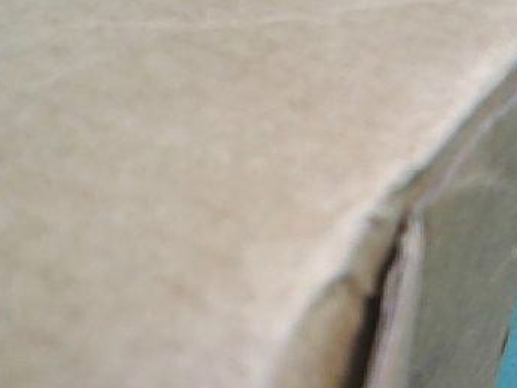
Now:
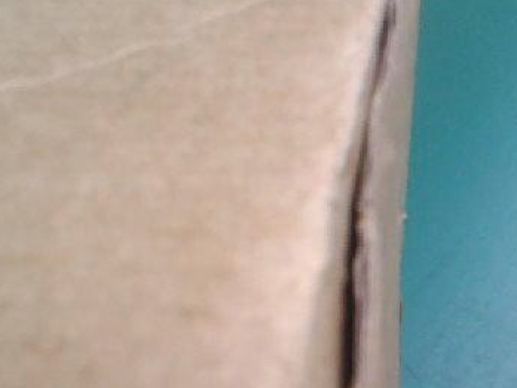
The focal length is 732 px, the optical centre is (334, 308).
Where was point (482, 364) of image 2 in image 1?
out of view
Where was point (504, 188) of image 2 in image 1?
out of view
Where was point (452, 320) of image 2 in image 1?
out of view
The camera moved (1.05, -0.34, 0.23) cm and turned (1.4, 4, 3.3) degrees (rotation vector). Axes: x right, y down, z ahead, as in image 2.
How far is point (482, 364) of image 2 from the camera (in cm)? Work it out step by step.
Match in image 1: out of view, so can't triangulate
Depth ≈ 27.7 cm
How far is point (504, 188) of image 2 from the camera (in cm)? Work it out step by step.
Match in image 1: out of view, so can't triangulate
Depth ≈ 32.4 cm
